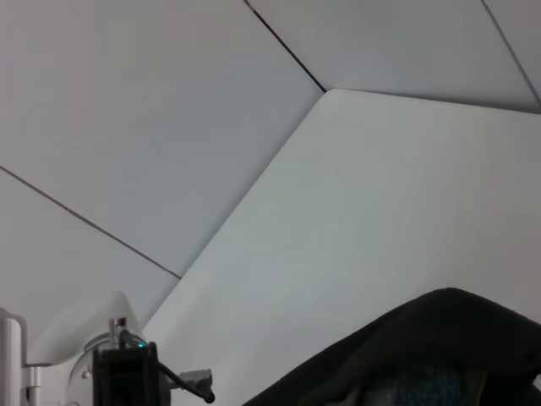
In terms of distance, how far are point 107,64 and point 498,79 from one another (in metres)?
0.497

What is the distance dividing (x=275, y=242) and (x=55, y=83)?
36.3 centimetres

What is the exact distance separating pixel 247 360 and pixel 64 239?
32.7cm

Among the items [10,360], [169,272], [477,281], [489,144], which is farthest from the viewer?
[169,272]

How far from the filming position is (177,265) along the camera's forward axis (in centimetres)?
84.1

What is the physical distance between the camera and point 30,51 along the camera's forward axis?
65.9 centimetres

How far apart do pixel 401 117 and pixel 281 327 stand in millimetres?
321

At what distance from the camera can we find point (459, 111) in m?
0.625

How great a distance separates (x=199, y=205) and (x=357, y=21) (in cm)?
37.7

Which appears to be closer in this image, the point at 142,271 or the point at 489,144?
the point at 489,144

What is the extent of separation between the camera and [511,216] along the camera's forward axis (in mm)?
494

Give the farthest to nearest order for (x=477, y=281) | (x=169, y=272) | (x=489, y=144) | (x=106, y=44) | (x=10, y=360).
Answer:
(x=169, y=272)
(x=106, y=44)
(x=489, y=144)
(x=477, y=281)
(x=10, y=360)

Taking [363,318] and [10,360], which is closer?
[10,360]

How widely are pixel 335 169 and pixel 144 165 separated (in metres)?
0.285

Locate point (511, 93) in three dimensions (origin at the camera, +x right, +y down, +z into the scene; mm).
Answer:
(257, -121, 564)

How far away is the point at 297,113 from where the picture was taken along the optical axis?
87.4 cm

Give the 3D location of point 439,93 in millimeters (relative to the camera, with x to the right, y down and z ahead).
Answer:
(210, -142, 661)

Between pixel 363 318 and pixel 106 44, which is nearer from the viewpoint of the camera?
pixel 363 318

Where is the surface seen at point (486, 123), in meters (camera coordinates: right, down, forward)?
(0.238, -0.091, 0.584)

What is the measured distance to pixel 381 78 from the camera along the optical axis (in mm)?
722

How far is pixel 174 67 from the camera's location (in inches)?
29.67

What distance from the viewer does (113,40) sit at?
70.4cm

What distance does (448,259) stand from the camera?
1.685ft
